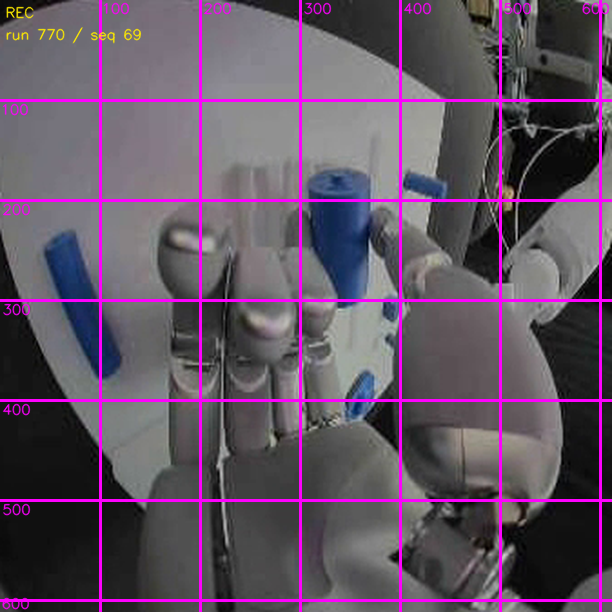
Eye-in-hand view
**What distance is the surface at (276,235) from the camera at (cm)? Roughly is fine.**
15 cm

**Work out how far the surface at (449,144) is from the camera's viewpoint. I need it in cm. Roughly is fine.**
28 cm

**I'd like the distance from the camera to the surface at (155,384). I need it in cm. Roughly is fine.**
12 cm

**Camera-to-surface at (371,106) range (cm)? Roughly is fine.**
16 cm

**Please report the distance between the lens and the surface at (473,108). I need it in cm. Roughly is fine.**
31 cm

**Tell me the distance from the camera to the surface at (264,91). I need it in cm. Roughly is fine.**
11 cm

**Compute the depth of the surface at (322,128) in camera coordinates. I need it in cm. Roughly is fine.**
14 cm

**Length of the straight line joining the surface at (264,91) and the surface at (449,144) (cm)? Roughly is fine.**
31 cm

